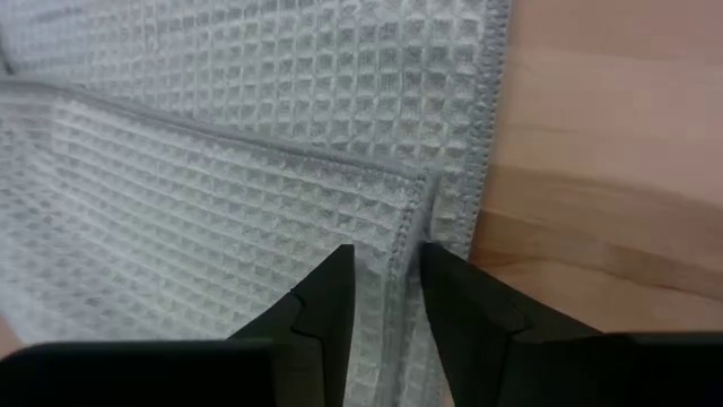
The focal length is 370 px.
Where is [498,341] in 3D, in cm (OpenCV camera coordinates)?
(2.3, 2.3, 6.2)

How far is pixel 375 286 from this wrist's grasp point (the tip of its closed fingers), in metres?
0.009

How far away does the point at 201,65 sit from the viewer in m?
0.133

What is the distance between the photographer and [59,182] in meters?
0.167

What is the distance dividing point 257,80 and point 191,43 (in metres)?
0.034

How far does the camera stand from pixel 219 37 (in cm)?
12.9

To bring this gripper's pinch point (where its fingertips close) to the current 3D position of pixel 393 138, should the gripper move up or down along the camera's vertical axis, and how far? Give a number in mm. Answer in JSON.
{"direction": "up", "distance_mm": 37}

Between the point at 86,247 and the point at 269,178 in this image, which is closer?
the point at 269,178

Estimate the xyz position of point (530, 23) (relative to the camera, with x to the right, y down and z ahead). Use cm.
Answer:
(4.3, -4.5, 9.3)

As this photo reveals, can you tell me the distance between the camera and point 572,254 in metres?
0.094

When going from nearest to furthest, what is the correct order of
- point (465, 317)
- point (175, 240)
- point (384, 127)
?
point (465, 317), point (384, 127), point (175, 240)

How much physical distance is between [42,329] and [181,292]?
4.6cm

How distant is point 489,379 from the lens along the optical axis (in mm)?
66

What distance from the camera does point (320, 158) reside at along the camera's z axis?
11.7 cm

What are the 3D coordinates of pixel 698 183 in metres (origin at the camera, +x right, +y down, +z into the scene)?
(0.077, -0.004, 0.083)

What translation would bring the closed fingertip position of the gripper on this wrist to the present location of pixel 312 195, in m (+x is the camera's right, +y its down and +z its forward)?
(-0.026, -0.021, 0.010)

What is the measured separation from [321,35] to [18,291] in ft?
0.474

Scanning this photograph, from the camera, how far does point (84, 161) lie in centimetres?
16.2

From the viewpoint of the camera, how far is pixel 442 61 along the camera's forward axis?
100 millimetres

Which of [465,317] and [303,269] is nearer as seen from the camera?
[465,317]

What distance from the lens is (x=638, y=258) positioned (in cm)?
8.9

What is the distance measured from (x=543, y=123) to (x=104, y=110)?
0.553ft

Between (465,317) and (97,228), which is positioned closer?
(465,317)

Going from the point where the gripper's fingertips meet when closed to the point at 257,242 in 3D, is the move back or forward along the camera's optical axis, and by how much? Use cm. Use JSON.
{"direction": "forward", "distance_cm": 2.0}

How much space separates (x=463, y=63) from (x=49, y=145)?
186mm

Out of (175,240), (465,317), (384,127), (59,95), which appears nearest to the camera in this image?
(465,317)

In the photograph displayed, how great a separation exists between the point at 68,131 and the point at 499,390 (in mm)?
195
